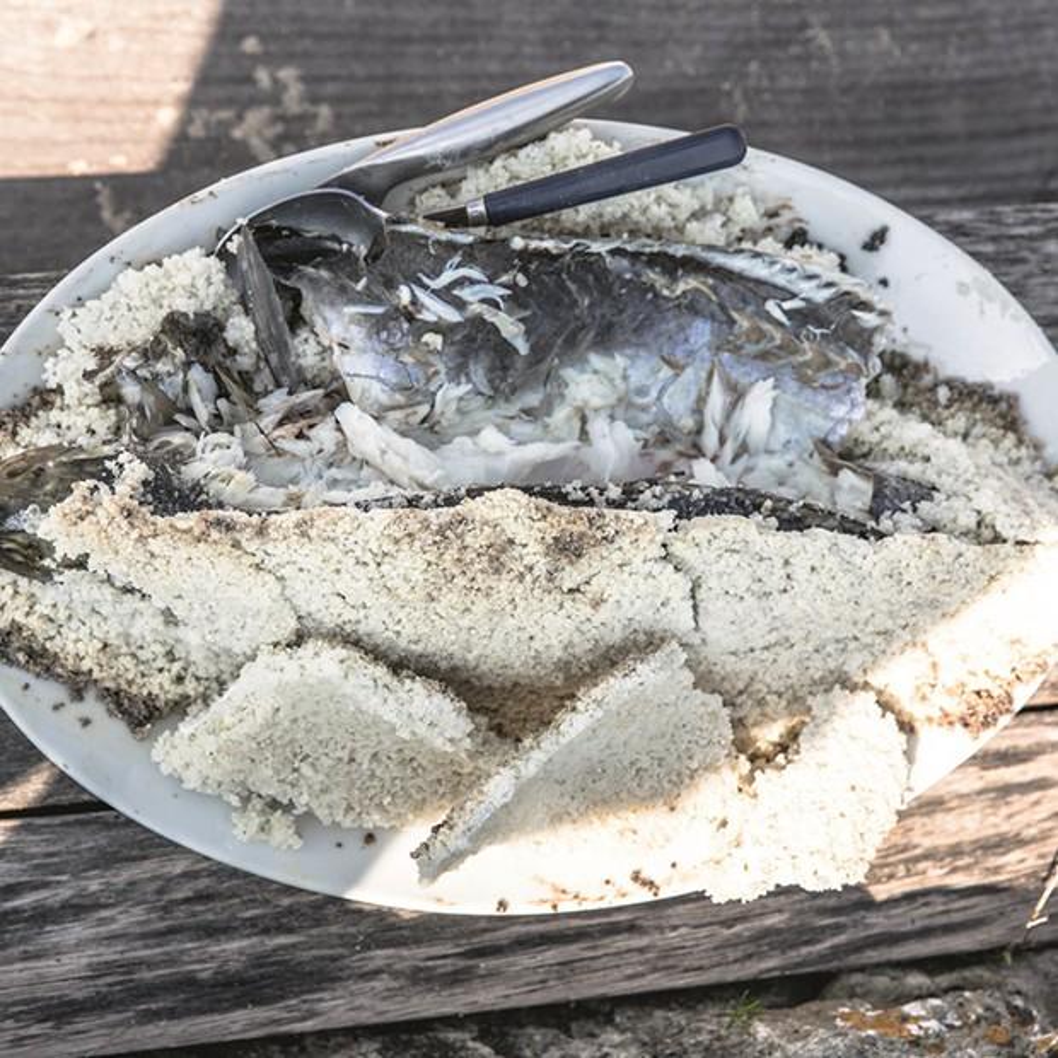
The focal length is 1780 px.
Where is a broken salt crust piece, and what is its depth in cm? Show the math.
Location: (326, 744)
Edges: (156, 744), (487, 741)
Span in the image = sqrt((487 - 156)^2 + (744 - 741)^2) = 331 px
Actual span ≈ 12.0 cm
Distance = focal length * actual span / span in the image = 1780 * 12.0 / 331 = 64.5 cm
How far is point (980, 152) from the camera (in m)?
0.840
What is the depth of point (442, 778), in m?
0.659
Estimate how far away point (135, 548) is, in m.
0.610
